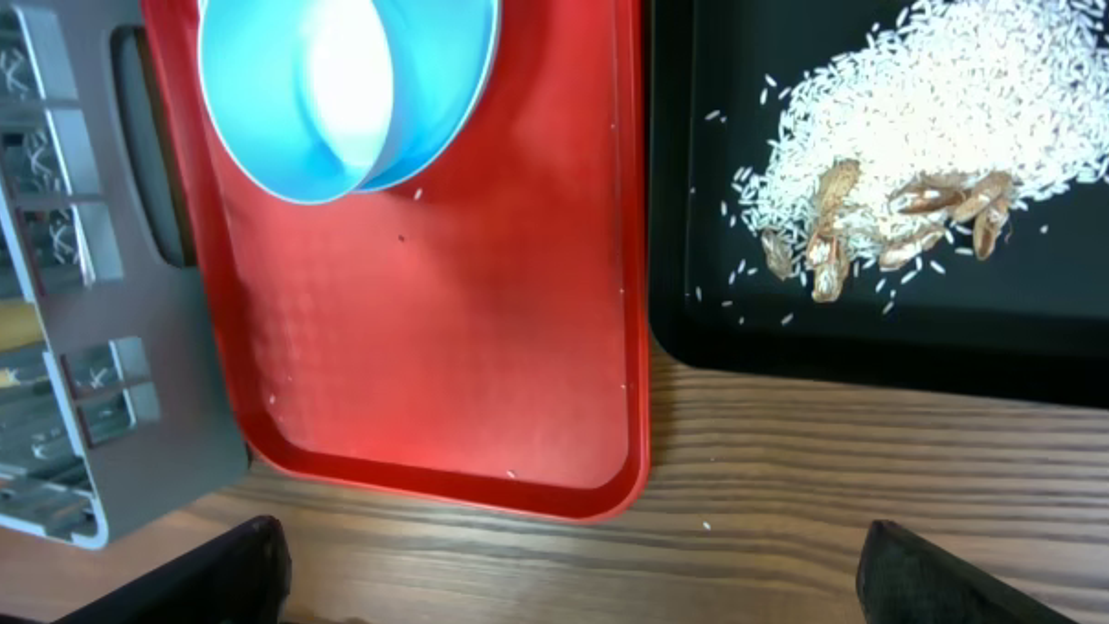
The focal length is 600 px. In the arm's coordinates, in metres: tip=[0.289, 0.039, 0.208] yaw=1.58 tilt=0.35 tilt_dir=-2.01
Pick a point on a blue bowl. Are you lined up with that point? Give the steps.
Blue bowl: pixel (344, 79)
Going straight down, the gripper lands at: (714, 286)
Gap right in the picture ≈ -0.209 m
Gap up in the picture ≈ 0.102 m
Picture right, in the arm's axes = (cos(yaw), sin(yaw)) = (cos(1.58), sin(1.58)) = (-0.009, 1.000)
Picture up, in the arm's axes = (-sin(yaw), cos(yaw)) = (-1.000, -0.009)
Move = gap right * picture right + gap up * picture up = -0.209 * (-0.009, 1.000) + 0.102 * (-1.000, -0.009) = (-0.100, -0.210) m
Goal = tip + move = (0.289, 0.039) + (-0.100, -0.210) = (0.189, -0.171) m
Length of the move = sqrt((-0.100)^2 + (-0.210)^2) = 0.233 m
Lined up (within 0.02 m)? 0.233 >= 0.02, so no
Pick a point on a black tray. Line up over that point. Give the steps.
Black tray: pixel (1038, 323)
Going straight down, the gripper lands at: (714, 286)
Gap right in the picture ≈ 0.136 m
Gap up in the picture ≈ -0.006 m
Picture right, in the arm's axes = (cos(yaw), sin(yaw)) = (cos(1.58), sin(1.58)) = (-0.009, 1.000)
Picture up, in the arm's axes = (-sin(yaw), cos(yaw)) = (-1.000, -0.009)
Move = gap right * picture right + gap up * picture up = 0.136 * (-0.009, 1.000) + (-0.006) * (-1.000, -0.009) = (0.005, 0.136) m
Goal = tip + move = (0.289, 0.039) + (0.005, 0.136) = (0.294, 0.175) m
Length of the move = sqrt(0.005^2 + 0.136^2) = 0.136 m
Lined up already (within 0.02 m)? 0.136 >= 0.02, so no
